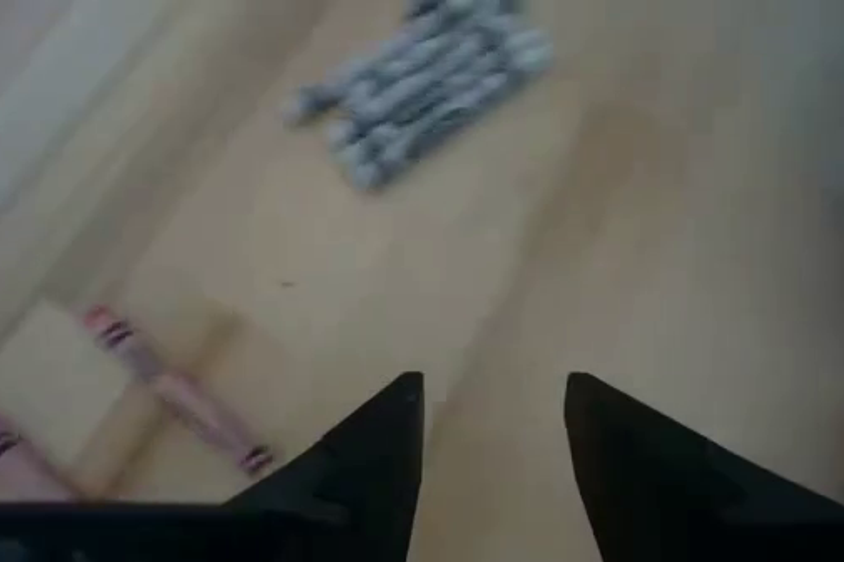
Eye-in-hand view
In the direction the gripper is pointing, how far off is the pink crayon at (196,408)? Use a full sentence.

Only counting the approach direction, the pink crayon at (196,408) is forward of the fingertip plane by 5.3cm.

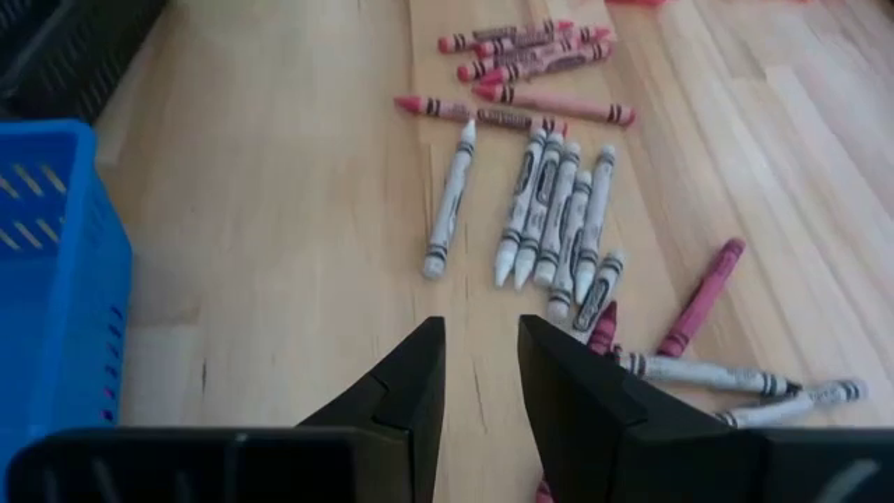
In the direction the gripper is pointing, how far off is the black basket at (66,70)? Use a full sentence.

Only counting the approach direction, the black basket at (66,70) is forward of the fingertip plane by 9.4cm.

